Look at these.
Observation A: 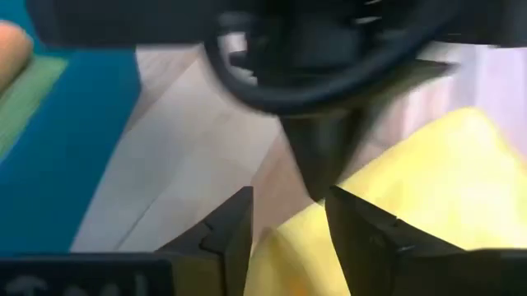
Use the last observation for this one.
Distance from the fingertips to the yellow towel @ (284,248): 5 centimeters.
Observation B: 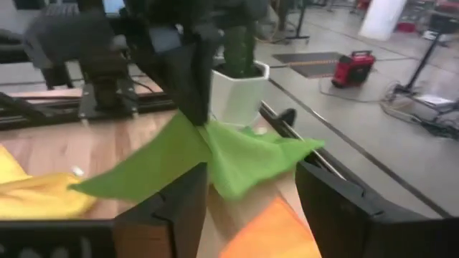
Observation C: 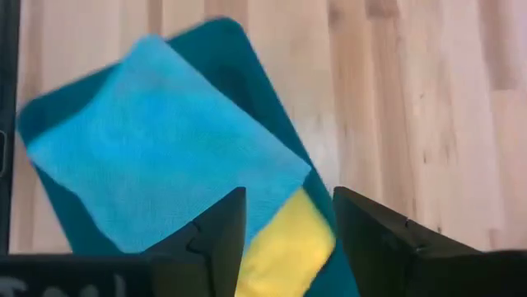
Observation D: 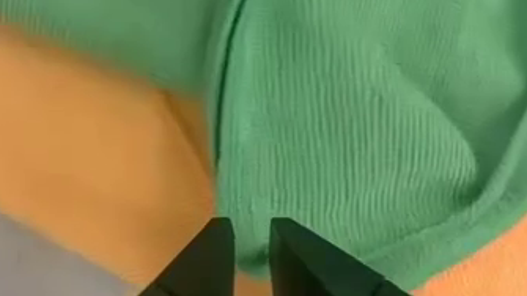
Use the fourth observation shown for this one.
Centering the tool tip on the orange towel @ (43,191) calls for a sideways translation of 5 centimeters left.
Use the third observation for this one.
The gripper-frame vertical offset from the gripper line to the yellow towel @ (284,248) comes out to 8 centimeters down.
